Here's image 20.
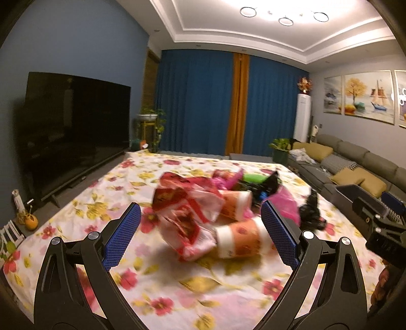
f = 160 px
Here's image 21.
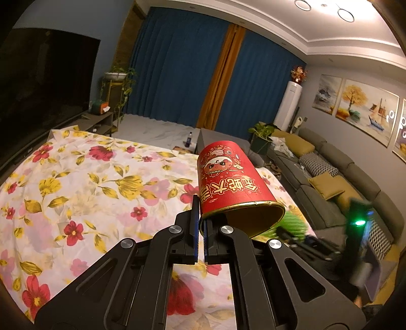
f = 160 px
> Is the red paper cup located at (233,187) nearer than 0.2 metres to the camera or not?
Yes
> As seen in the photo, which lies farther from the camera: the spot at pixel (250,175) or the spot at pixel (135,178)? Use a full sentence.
In this photo, of the spot at pixel (250,175) and the spot at pixel (135,178), the more distant one is the spot at pixel (135,178).
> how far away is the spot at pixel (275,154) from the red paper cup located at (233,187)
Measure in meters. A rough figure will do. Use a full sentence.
Measured point to point, the red paper cup located at (233,187) and the spot at pixel (275,154) are 2.2 metres apart.
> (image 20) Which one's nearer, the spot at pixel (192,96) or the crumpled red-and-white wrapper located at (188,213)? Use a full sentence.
Between the crumpled red-and-white wrapper located at (188,213) and the spot at pixel (192,96), the nearer to the camera turns out to be the crumpled red-and-white wrapper located at (188,213).
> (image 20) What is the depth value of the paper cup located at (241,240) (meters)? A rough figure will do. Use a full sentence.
From where the picture was taken, the paper cup located at (241,240) is about 0.2 metres away.
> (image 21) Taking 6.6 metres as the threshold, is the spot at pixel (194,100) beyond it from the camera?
No
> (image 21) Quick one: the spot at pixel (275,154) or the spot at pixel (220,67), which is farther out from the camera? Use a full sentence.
Of the spot at pixel (220,67) and the spot at pixel (275,154), the more distant from the viewpoint is the spot at pixel (220,67).
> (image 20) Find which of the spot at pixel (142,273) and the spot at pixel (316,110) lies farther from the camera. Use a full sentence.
Comparing the spot at pixel (142,273) with the spot at pixel (316,110), the object at greater depth is the spot at pixel (316,110).
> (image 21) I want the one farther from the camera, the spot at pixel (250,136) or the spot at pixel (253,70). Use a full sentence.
Of the spot at pixel (250,136) and the spot at pixel (253,70), the one with the larger depth is the spot at pixel (250,136).
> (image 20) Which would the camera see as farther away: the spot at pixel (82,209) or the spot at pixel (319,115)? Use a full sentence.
Ranking the spot at pixel (82,209) and the spot at pixel (319,115) by depth, the farther comes out as the spot at pixel (319,115).
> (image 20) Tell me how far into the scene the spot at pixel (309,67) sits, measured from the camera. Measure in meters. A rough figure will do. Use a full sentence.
Along the camera's viewing axis, the spot at pixel (309,67) is 2.5 metres out.
